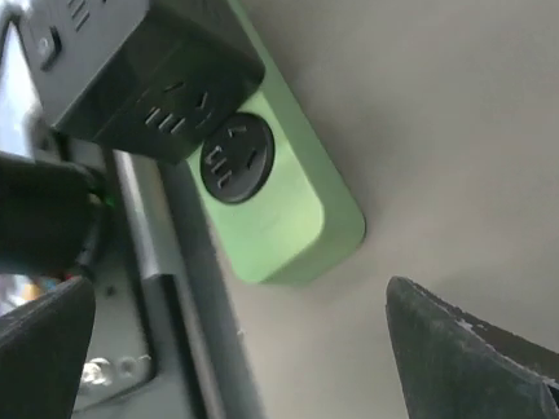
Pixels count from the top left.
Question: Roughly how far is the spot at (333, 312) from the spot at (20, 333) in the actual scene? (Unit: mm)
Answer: ~124 mm

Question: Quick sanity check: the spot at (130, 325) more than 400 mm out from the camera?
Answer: No

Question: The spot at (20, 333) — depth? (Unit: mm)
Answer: Its depth is about 97 mm.

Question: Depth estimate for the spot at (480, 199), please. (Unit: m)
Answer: Around 0.17 m.

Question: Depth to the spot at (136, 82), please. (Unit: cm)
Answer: Depth: 17 cm.

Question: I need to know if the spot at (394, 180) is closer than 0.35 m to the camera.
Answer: Yes

